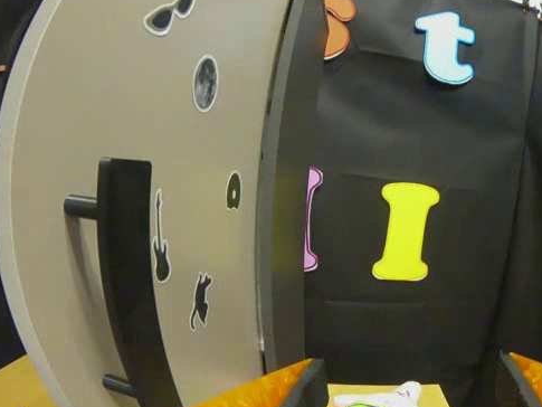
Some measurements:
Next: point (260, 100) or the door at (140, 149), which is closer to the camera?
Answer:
door at (140, 149)
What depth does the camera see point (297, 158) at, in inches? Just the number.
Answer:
23
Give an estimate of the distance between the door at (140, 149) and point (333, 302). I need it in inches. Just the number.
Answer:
37
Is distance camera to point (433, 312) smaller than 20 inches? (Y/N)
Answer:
N
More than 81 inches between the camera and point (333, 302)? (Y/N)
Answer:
N
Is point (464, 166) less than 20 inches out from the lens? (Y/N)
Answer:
N
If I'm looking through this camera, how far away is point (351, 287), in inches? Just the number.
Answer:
40
